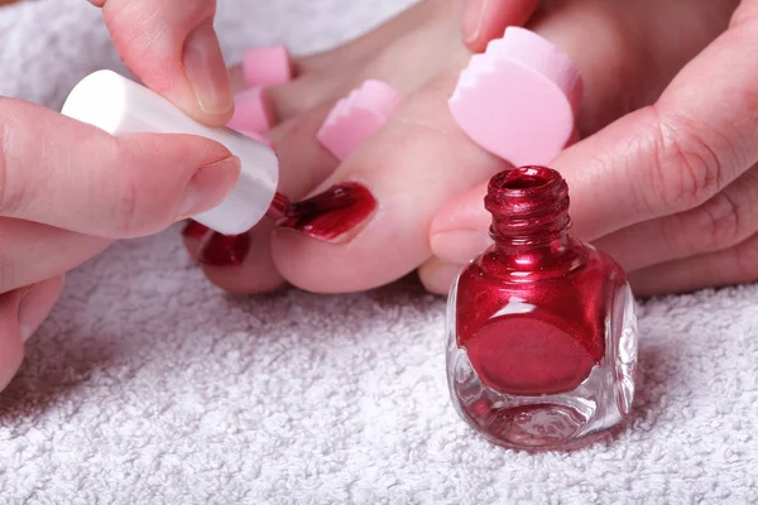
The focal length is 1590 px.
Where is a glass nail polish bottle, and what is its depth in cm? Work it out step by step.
Pixel: (541, 326)
Opposite edges: (526, 167), (551, 450)
Apparent size = sqrt((551 - 526)^2 + (450 - 167)^2) = 284 px
True size ≈ 4.8 cm
Distance = focal length * true size / apparent size = 1590 * 4.8 / 284 = 26.9 cm
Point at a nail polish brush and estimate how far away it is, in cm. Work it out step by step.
Pixel: (163, 116)
Opposite edges: (82, 81), (287, 210)
Apparent size = sqrt((287 - 82)^2 + (210 - 81)^2) = 242 px
True size ≈ 4.2 cm
Distance = focal length * true size / apparent size = 1590 * 4.2 / 242 = 27.6 cm
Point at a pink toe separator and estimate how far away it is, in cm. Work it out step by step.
Pixel: (519, 99)
Opposite edges: (511, 27), (527, 164)
Apparent size = sqrt((527 - 511)^2 + (164 - 27)^2) = 138 px
True size ≈ 2.8 cm
Distance = focal length * true size / apparent size = 1590 * 2.8 / 138 = 32.3 cm
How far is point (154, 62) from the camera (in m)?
0.284
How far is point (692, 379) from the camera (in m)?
0.288
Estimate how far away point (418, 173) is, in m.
0.320
